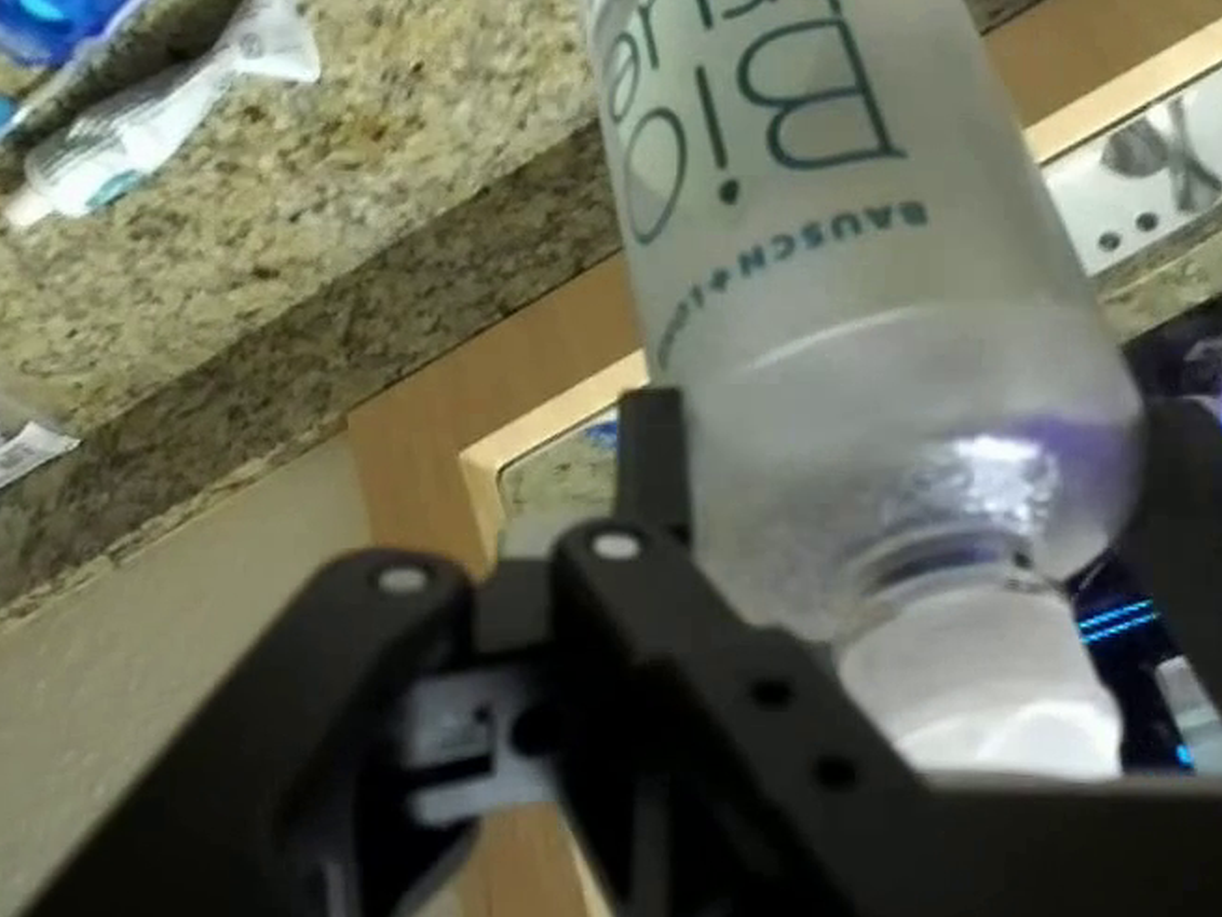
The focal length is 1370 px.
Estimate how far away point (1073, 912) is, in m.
0.077
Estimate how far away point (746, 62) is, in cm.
17.6
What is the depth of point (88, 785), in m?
0.699
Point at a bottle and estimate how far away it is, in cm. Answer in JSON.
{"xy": [878, 340], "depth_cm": 15.0}
